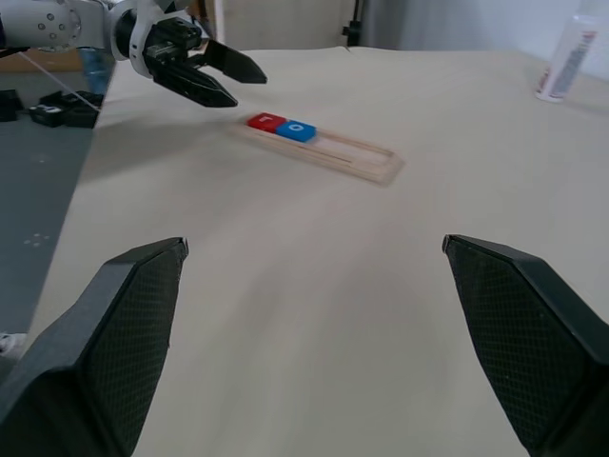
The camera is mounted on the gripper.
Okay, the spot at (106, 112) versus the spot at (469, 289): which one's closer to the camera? For the spot at (106, 112) versus the spot at (469, 289), closer to the camera is the spot at (469, 289).
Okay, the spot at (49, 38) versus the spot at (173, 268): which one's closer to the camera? For the spot at (49, 38) versus the spot at (173, 268), closer to the camera is the spot at (173, 268).
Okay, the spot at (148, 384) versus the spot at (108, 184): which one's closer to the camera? For the spot at (148, 384) versus the spot at (108, 184), closer to the camera is the spot at (148, 384).
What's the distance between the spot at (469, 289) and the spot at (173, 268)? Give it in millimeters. Straight-line distance, the spot at (469, 289) to the spot at (173, 268): 73 millimetres.
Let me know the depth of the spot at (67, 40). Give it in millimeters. The camera depth at the spot at (67, 40) is 339 millimetres.
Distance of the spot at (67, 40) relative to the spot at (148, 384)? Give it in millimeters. The straight-line distance between the spot at (148, 384) and the spot at (67, 40) is 380 millimetres.
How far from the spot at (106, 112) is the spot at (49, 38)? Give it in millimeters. The distance separating the spot at (49, 38) and the spot at (106, 112) is roughly 116 millimetres.
